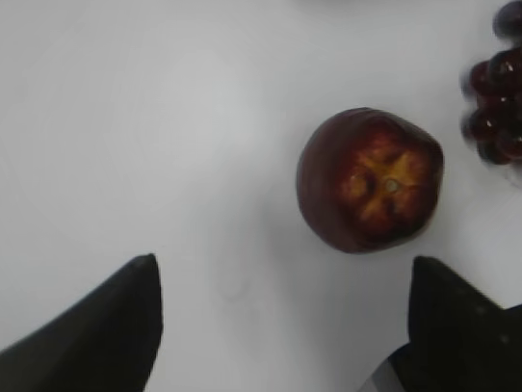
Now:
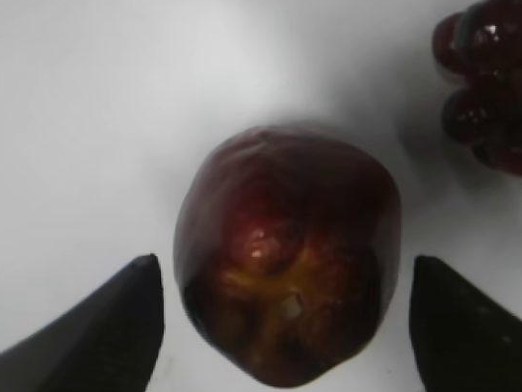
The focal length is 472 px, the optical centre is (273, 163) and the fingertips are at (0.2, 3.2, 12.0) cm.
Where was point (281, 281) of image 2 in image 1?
[388, 169]
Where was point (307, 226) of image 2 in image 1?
[408, 140]
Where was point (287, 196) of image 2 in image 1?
[396, 125]
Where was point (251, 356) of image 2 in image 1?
[365, 211]
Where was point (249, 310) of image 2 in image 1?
[371, 180]
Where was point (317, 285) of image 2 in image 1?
[409, 173]
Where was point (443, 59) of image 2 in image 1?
[475, 85]
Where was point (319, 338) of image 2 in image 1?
[407, 204]
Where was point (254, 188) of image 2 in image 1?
[376, 120]
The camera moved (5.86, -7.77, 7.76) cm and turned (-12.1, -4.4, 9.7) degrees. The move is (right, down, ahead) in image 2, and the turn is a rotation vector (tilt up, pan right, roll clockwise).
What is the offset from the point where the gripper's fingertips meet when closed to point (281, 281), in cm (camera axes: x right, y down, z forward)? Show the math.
Same point in image 1: (388, 169)
Lens distortion: small
With the camera's turn undone = (388, 169) rotated by (12.1, 4.4, -9.7) degrees = (421, 44)
Disparity in y = 44 − 281 = -237 px
Pixels from centre = 44 − 163 = -119 px
Depth = (focal length × move down − pixels from centre × move ahead) / disparity = (472 × (-7.77) − (-119) × 7.76) / (-237) = (-3667.44 − (-923.44)) / (-237) = -2744 / (-237) = 11.6 cm
Right of the camera = (x − centre x) × depth / focal length = (281 − 273) × 11.6 / 472 = 0.2 cm
Down from the camera = (y − centre y) × depth / focal length = (281 − 163) × 11.6 / 472 = 2.9 cm
From the fingertips = (right, down, depth) − fingertips = (0.2, 2.9, 11.6) − (0.2, 3.2, 12.0) = (0.0, -0.3, -0.4) cm
If I closed now, would that point be between the fingertips? yes
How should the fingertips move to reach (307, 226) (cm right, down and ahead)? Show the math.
Same point in image 1: (408, 140)
Lens distortion: small
With the camera's turn undone = (408, 140) rotated by (12.1, 4.4, -9.7) degrees = (439, 8)
Disparity in y = 8 − 226 = -218 px
Pixels from centre = 8 − 163 = -155 px
Depth = (focal length × move down − pixels from centre × move ahead) / disparity = (472 × (-7.77) − (-155) × 7.76) / (-218) = (-3667.44 − (-1202.8)) / (-218) = -2464.64 / (-218) = 11.3 cm
Right of the camera = (x − centre x) × depth / focal length = (307 − 273) × 11.3 / 472 = 0.8 cm
Down from the camera = (y − centre y) × depth / focal length = (226 − 163) × 11.3 / 472 = 1.5 cm
From the fingertips = (right, down, depth) − fingertips = (0.8, 1.5, 11.3) − (0.2, 3.2, 12.0) = (0.6, -1.7, -0.7) cm
If I closed now, would that point be between the fingertips? no
